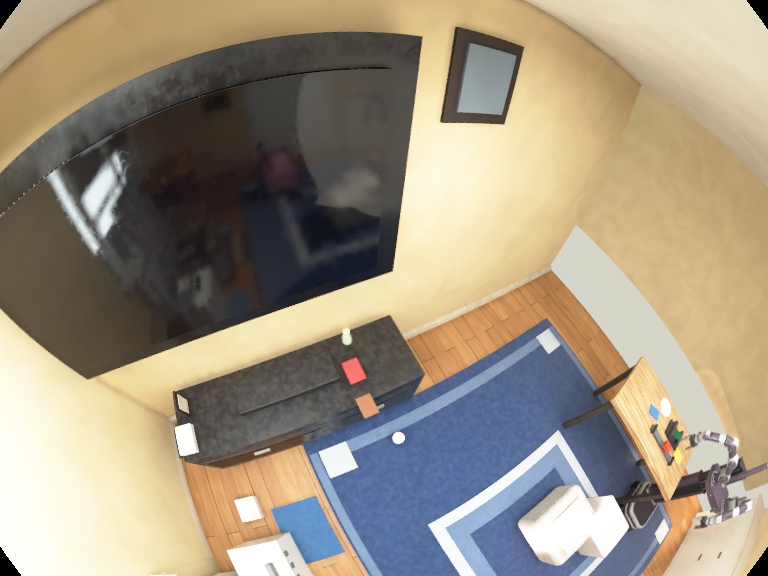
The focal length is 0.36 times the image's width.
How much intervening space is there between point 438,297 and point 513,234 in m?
0.853

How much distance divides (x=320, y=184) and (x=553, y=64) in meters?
1.448

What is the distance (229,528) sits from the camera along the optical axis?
1.397 m

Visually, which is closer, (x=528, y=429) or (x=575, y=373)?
(x=528, y=429)

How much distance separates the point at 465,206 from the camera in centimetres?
160.7

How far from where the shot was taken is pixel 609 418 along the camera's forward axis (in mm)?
2082

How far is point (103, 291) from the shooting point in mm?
678

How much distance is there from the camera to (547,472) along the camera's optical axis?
180.4 centimetres

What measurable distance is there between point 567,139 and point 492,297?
1857mm

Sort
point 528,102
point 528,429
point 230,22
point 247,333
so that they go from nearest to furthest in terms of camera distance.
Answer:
point 230,22 → point 528,102 → point 247,333 → point 528,429

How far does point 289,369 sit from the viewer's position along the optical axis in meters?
1.668

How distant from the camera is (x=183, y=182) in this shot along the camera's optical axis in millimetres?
635

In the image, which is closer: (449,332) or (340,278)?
(340,278)

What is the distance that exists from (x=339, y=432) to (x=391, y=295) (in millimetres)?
1196

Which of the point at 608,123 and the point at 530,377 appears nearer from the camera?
the point at 608,123

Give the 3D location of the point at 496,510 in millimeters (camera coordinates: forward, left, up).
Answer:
(1630, -915, -1809)

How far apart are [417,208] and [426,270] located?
23.75 inches

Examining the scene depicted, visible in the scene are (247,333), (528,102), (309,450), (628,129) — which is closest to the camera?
(528,102)

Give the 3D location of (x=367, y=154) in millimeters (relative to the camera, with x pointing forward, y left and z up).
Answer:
(885, 57, 459)

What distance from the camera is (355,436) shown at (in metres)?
2.029

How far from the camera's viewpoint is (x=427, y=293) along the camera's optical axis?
87.28 inches

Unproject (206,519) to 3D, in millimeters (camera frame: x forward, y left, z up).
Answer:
(1396, 1465, -1911)

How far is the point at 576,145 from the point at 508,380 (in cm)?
216.7
